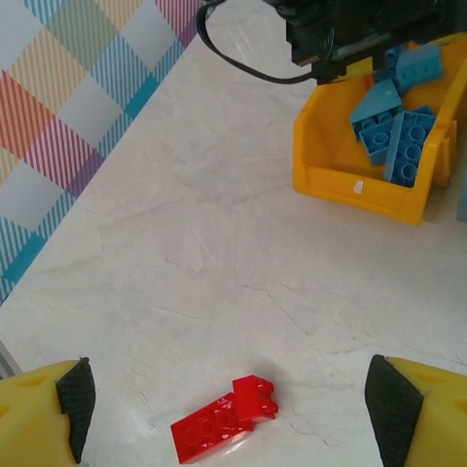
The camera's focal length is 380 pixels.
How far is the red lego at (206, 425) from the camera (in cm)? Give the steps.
Real span ≈ 3.2 cm
Edge pixels: (198, 411), (218, 446)
Span in pixels = √((218 - 198)² + (446 - 411)²) = 40 px
Depth = focal length · real span / span in pixels = 380 · 3.2 / 40 = 30.4 cm
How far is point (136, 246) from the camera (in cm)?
47.8
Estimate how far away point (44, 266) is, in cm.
55.1
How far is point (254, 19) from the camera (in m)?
0.587
